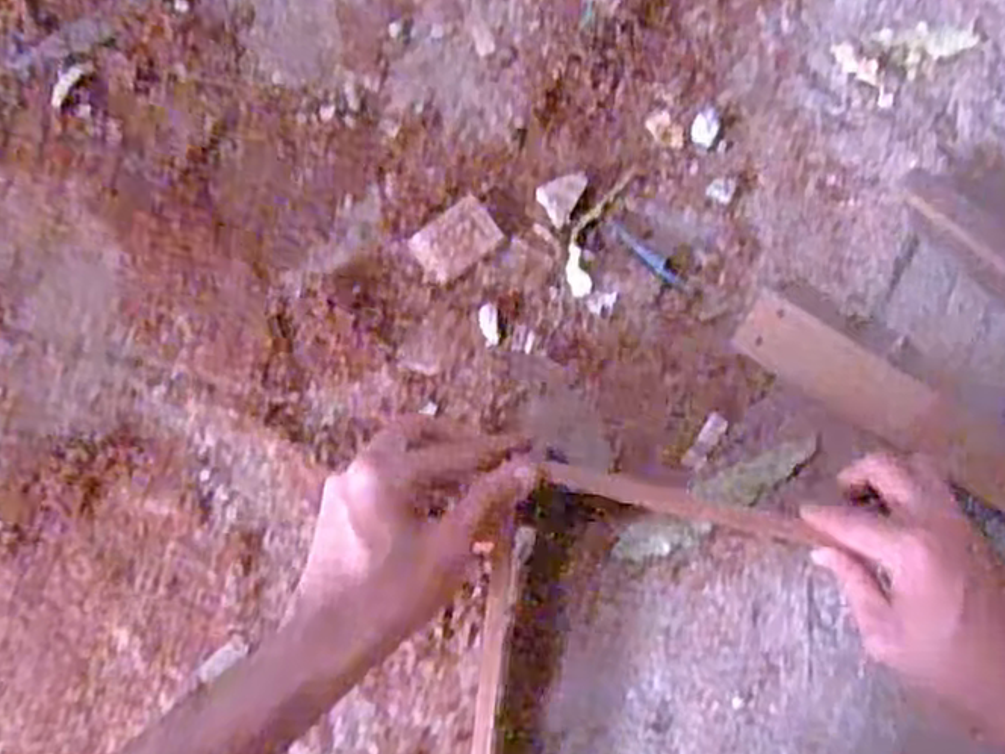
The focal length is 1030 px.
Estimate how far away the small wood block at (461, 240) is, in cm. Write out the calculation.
Endpoints: (418, 267), (491, 215)
Actual span ≈ 4.9 cm
Span in pixels = √((491 - 418)² + (267 - 215)²) = 90 px
Distance from the camera = focal length · actual span / span in pixels = 1030 · 4.9 / 90 = 56.1 cm
